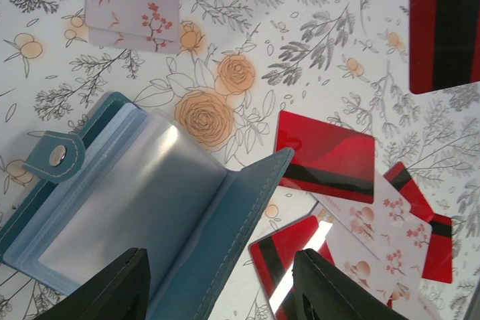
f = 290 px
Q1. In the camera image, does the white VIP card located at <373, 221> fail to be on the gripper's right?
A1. no

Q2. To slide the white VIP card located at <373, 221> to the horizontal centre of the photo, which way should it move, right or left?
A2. left

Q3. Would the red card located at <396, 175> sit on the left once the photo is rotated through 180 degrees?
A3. yes

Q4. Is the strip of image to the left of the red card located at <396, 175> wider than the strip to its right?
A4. yes

